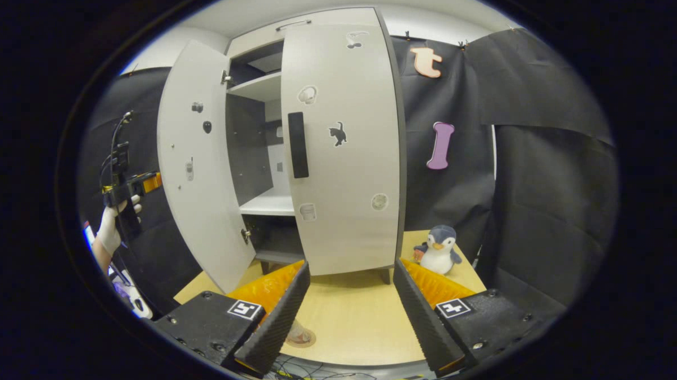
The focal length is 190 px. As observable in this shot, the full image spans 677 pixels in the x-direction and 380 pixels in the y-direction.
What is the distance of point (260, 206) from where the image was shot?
538mm

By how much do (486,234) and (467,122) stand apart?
77.7 cm

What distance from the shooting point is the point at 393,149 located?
0.38 m

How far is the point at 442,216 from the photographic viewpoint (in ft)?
3.10

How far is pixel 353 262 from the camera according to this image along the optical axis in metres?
0.48

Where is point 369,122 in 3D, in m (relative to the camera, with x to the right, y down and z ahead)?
(0.064, -0.164, 0.359)

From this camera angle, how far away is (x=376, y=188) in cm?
40.9

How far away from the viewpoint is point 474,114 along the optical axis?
722 mm

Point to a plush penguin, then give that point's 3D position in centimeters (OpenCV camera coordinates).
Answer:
[439, 249], at (33.3, 22.4, 50.6)

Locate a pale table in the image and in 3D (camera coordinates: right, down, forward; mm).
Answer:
[352, 318], at (38, 450, 423)

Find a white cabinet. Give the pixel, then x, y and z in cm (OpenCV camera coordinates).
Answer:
(341,143), at (0.5, -11.1, 37.2)

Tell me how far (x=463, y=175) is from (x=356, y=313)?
36.67 inches

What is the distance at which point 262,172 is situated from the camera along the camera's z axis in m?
0.66

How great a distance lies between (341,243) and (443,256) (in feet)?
1.22

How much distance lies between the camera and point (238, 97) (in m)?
0.47

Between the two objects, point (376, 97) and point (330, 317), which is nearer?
point (376, 97)

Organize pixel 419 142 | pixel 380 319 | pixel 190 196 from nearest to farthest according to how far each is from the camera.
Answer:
pixel 190 196 → pixel 380 319 → pixel 419 142

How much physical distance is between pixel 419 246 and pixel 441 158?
1.807 feet

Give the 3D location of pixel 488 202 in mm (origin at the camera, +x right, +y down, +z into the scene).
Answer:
(901, 86, 815)

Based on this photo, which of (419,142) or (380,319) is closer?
(380,319)
